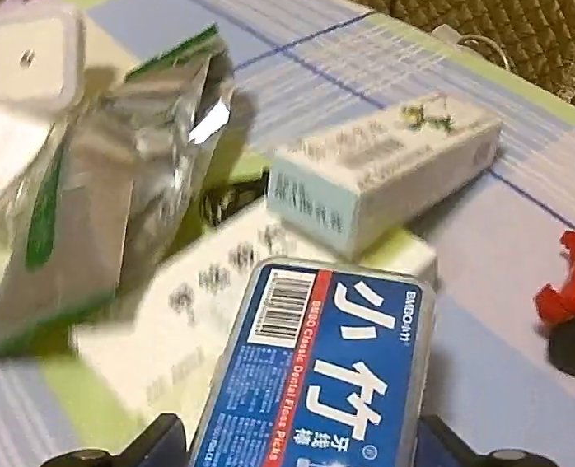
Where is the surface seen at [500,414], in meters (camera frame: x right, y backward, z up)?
(0.076, -0.204, -0.064)

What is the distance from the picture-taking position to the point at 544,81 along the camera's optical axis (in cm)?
76.6

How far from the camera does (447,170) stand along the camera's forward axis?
0.253 metres

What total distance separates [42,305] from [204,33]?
173mm

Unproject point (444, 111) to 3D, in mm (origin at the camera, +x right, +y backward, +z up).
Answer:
(73, -280, 58)

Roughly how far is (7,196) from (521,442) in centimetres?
24.6

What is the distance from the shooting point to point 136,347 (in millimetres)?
205

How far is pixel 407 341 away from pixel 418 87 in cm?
24.2

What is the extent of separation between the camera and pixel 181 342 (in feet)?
0.675

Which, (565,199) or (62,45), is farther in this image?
(62,45)

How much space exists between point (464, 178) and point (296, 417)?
0.173 meters

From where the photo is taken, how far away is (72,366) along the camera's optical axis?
0.231 meters

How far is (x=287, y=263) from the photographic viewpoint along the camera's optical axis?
0.168 metres

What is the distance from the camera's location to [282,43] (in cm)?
39.9

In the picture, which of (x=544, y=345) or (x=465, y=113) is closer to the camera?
(x=544, y=345)

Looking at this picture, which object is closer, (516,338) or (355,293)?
(355,293)

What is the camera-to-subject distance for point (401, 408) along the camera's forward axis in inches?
5.32

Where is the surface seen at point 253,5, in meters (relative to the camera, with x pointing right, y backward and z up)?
(-0.026, -0.441, 0.172)

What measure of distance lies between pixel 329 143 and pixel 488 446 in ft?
0.408

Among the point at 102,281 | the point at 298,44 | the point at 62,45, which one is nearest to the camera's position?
the point at 102,281

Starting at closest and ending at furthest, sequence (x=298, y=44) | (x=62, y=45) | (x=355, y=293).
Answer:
(x=355, y=293) < (x=62, y=45) < (x=298, y=44)

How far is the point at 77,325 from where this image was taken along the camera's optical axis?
0.700 feet

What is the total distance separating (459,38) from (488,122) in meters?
0.510
